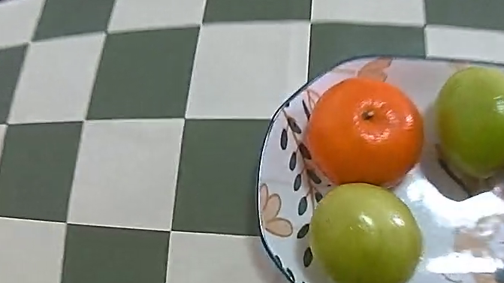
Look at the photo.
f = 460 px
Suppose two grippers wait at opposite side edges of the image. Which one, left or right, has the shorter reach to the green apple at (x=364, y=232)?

right

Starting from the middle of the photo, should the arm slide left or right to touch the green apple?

right

